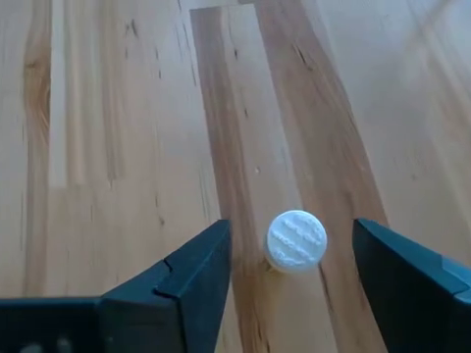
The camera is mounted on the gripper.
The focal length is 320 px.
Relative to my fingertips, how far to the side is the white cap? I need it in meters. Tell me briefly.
Probably 0.002m left.
